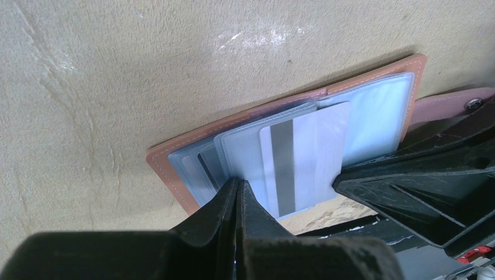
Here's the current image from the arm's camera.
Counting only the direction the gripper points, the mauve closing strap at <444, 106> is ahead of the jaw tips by 5.1 cm.
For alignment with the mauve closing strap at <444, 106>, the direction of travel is right.
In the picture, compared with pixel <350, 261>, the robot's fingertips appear higher.
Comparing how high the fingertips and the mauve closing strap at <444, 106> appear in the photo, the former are lower.
